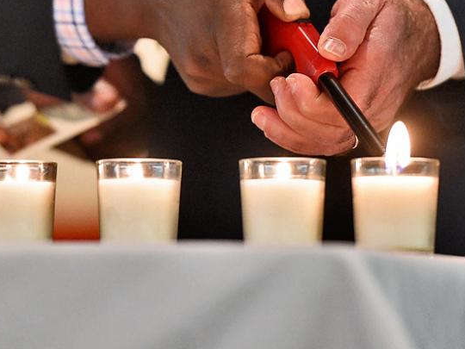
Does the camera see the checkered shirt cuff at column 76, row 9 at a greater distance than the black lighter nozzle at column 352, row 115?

Yes

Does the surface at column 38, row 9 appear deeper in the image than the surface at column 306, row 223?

Yes

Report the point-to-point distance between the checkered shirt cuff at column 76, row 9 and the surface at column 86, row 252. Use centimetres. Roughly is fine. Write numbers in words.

Forty-nine centimetres

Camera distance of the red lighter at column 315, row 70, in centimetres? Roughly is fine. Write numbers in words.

Eighty-eight centimetres

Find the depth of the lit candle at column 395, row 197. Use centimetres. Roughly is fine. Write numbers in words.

Eighty-eight centimetres

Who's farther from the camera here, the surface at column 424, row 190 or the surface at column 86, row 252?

The surface at column 424, row 190

